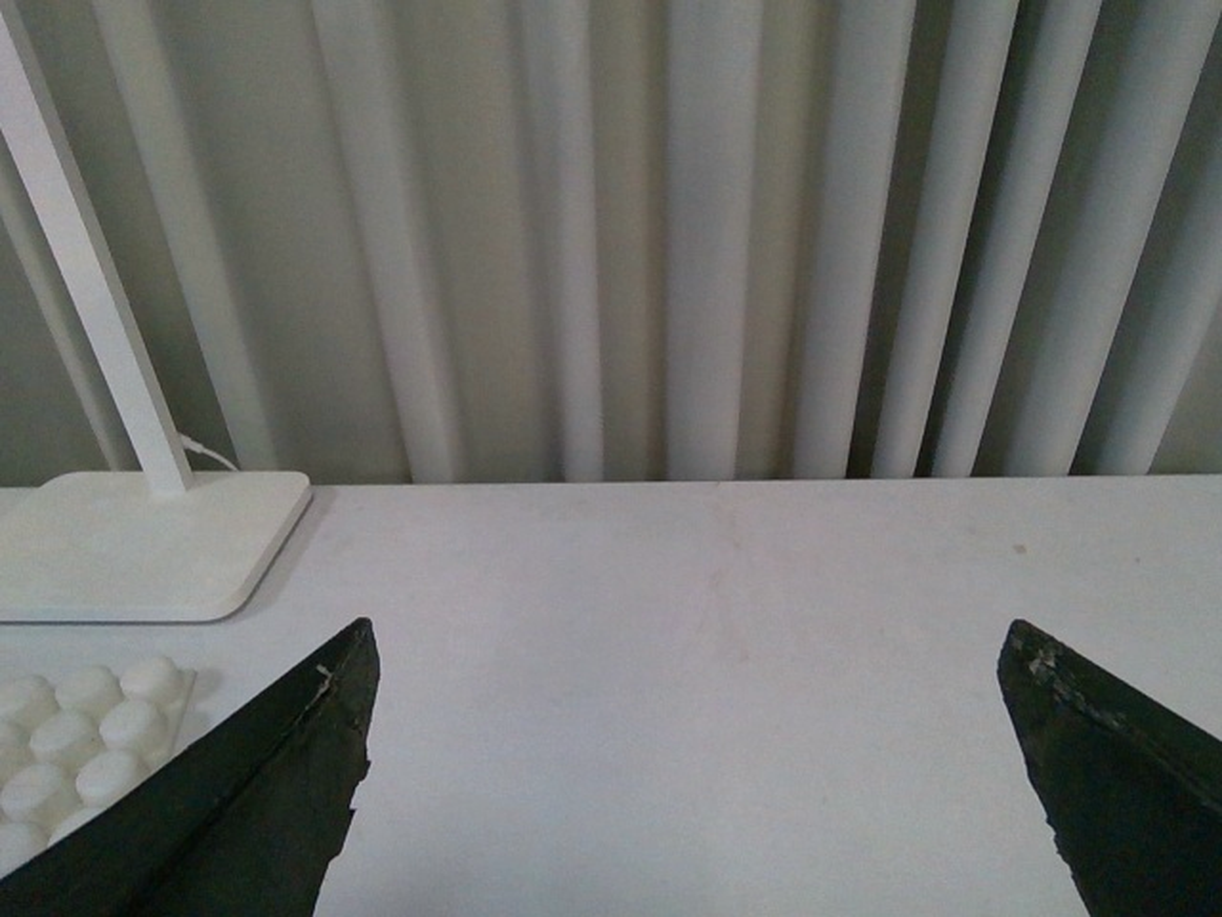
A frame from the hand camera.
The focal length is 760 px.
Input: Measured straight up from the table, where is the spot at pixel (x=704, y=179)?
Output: 8.9 inches
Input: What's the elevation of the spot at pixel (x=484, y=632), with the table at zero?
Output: 0.0 inches
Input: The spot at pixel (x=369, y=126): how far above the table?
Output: 10.4 inches
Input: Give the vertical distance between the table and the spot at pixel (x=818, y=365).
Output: 3.5 inches
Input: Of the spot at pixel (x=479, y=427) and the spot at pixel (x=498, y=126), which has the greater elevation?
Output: the spot at pixel (x=498, y=126)
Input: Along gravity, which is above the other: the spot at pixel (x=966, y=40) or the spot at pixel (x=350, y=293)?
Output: the spot at pixel (x=966, y=40)
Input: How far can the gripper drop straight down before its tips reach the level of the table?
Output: 9.5 inches
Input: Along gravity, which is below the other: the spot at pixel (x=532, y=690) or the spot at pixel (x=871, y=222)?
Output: the spot at pixel (x=532, y=690)
